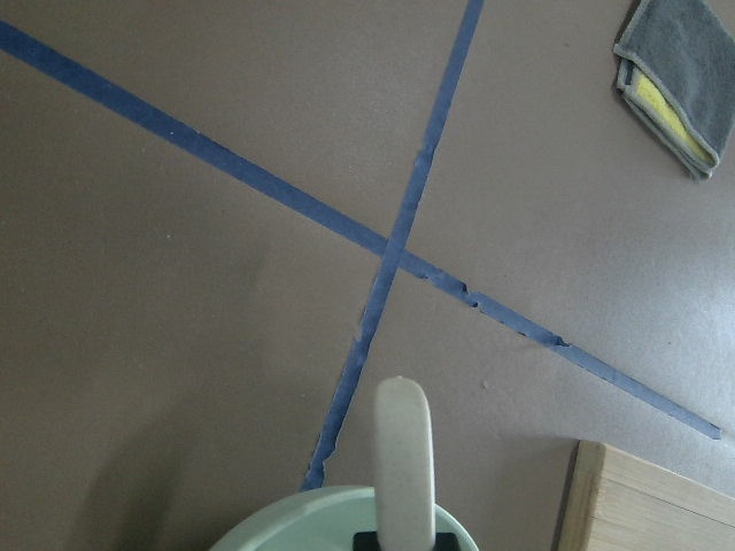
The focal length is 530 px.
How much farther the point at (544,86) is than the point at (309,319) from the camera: 9 cm.
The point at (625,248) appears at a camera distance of 36 cm.
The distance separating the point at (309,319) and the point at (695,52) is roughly 38 cm.
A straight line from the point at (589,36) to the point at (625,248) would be 15 cm long.
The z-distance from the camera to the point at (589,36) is 36 cm.
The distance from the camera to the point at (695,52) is 41 cm.
